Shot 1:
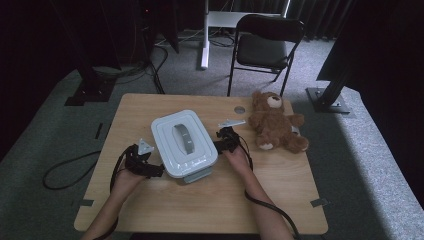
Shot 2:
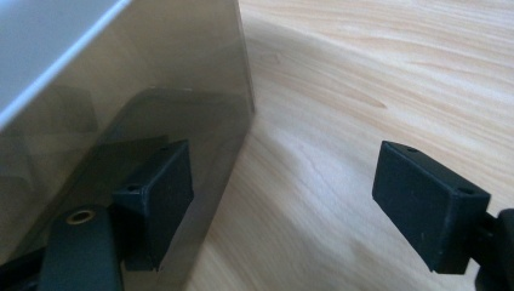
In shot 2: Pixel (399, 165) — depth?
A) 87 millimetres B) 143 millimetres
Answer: A)
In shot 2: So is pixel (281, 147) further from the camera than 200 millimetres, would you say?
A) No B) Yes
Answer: A)
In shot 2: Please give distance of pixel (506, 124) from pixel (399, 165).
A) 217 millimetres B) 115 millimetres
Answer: B)
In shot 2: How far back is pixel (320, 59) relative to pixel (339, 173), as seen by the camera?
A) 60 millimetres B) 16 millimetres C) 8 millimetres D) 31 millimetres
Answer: A)
